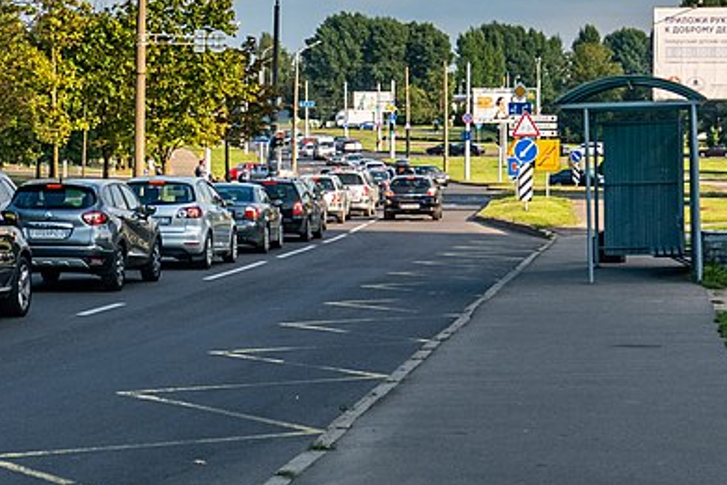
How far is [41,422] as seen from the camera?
40.1 feet

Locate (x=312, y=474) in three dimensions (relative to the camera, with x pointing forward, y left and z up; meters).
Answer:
(9.88, 0.29, -1.30)

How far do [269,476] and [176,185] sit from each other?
23.3m

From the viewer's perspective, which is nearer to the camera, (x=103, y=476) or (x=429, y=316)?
(x=103, y=476)

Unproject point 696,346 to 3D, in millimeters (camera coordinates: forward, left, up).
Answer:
(17050, -3183, -987)

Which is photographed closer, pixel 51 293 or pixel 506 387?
pixel 506 387

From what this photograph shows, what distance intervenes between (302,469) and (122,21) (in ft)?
198

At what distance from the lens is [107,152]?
71.3 m

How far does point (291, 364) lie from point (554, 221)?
36.0 m

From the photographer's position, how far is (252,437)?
11798 mm

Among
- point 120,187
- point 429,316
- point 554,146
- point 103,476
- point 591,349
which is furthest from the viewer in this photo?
point 554,146

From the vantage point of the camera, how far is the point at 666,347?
1694 cm

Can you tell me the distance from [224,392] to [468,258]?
22017mm

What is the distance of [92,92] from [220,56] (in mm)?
5253

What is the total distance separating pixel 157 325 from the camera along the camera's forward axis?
67.1 ft

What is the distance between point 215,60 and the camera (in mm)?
67355

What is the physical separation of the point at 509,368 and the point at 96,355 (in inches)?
166

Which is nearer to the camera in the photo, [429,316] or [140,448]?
[140,448]

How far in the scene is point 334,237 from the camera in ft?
153

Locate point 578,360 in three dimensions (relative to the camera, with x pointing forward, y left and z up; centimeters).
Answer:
(1586, -192, -106)

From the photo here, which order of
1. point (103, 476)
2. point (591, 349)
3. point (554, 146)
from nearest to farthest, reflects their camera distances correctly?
1. point (103, 476)
2. point (591, 349)
3. point (554, 146)

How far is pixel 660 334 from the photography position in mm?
18294

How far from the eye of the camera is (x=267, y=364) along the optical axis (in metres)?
16.3
